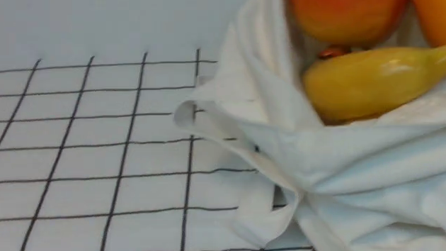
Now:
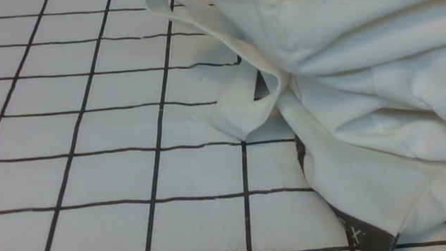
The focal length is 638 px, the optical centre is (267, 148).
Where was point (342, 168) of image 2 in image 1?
out of view
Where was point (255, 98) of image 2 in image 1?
[273, 206]
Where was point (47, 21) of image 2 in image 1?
[78, 124]
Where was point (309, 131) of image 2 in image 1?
[324, 243]
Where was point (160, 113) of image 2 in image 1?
[184, 218]
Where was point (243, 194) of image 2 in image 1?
out of view
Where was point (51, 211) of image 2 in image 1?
out of view
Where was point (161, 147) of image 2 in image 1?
out of view
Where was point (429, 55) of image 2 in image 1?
[438, 177]
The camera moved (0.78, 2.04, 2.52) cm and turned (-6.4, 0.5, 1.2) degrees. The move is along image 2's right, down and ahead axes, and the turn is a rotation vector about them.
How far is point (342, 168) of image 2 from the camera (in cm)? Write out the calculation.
In image 1: out of view, so can't triangulate
Depth ≈ 30.2 cm
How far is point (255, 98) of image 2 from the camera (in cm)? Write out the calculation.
In image 1: (273, 206)
Lens distortion: small
Without the rotation = (273, 206) rotated by (6.4, -0.5, -1.2) degrees = (268, 134)
Parallax in y = 134 − 98 = 36 px
Pixels from centre = 134 − 148 = -14 px
Depth = (focal length × move down − pixels from centre × move ahead) / parallax = (638 × 2.04 − (-14) × 2.52) / 36 = (1301.52 − (-35.28)) / 36 = 1336.8 / 36 = 37.1 cm
